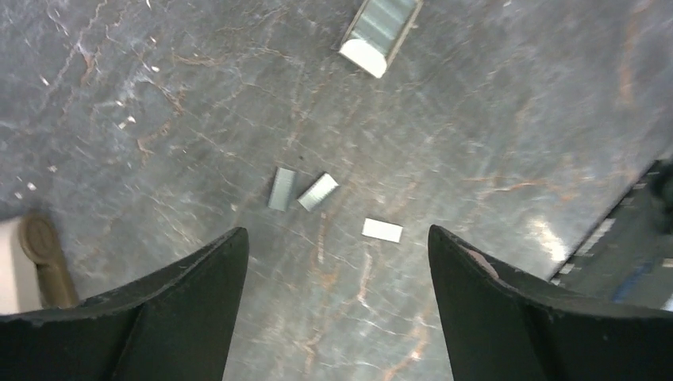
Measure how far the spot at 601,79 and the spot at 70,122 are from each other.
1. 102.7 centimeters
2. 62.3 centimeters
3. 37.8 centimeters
3
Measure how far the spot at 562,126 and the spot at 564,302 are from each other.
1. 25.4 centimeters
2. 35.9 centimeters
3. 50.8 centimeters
1
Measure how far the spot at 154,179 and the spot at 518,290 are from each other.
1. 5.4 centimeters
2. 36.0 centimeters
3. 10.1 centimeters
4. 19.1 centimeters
4
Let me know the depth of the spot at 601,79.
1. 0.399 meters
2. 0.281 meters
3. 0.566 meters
2
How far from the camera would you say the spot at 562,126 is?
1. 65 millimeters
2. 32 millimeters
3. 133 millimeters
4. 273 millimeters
4
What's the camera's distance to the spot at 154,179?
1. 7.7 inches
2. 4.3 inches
1
